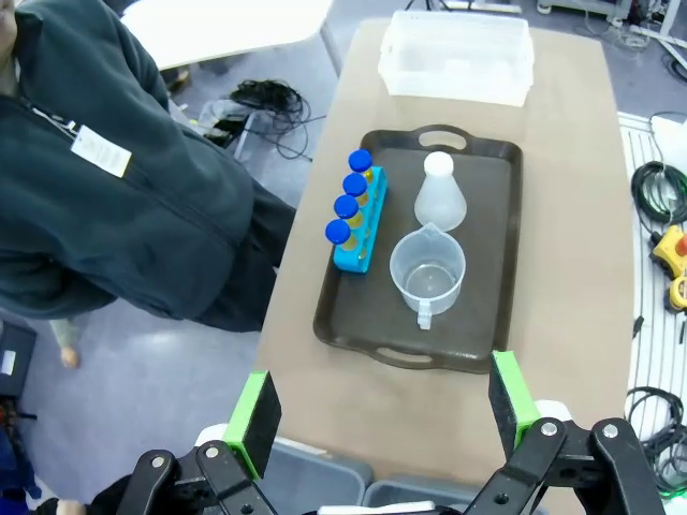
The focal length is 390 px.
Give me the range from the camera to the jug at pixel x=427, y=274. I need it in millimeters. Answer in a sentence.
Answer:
In this image, the depth of the jug at pixel x=427, y=274 is roughly 597 mm.
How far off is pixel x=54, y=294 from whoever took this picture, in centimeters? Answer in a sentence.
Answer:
The camera is separated from pixel x=54, y=294 by 48.2 cm.
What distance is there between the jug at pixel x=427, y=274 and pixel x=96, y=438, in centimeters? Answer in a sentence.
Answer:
In the real scene, the jug at pixel x=427, y=274 and pixel x=96, y=438 are separated by 203.4 cm, point to point.
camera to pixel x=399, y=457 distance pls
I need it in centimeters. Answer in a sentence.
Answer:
Pixel x=399, y=457 has a depth from the camera of 51.9 cm.
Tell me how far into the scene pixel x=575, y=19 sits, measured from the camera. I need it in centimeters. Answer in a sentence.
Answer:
The estimated depth of pixel x=575, y=19 from the camera is 171.7 cm.
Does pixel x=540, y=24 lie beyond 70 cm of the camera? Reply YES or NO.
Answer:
YES.
